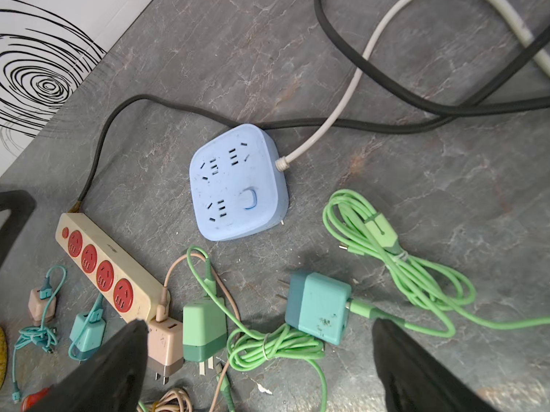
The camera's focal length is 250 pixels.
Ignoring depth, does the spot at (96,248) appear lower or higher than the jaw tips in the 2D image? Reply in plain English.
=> The spot at (96,248) is higher in the 2D image.
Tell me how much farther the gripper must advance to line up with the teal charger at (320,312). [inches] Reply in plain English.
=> To be level with the teal charger at (320,312), the gripper must still advance 2.8 in.
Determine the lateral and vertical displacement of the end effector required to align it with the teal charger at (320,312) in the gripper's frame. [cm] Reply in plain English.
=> In the gripper's frame, pointing the fingers straight at the teal charger at (320,312) calls for a shift of 4.6 cm to the right and 7.6 cm down.
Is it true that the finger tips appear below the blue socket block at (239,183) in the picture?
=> Yes.
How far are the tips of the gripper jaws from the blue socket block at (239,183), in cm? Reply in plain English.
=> The gap between the jaw tips and the blue socket block at (239,183) is about 15.3 cm.
